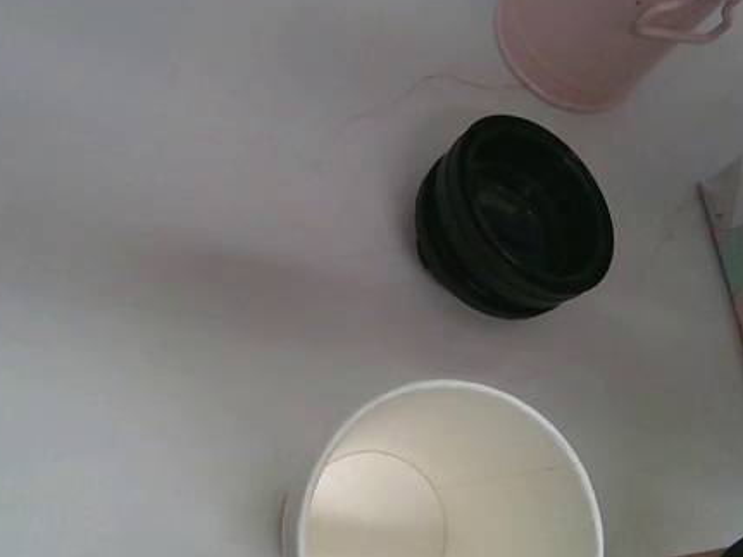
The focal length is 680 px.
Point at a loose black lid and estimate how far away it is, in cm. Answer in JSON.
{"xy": [514, 214], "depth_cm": 31.7}
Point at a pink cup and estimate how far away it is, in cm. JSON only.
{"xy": [609, 21], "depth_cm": 31.6}
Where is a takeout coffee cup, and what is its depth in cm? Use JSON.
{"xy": [454, 538], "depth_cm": 26.5}
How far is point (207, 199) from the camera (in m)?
0.312
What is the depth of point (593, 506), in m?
0.193
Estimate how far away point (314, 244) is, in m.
0.320
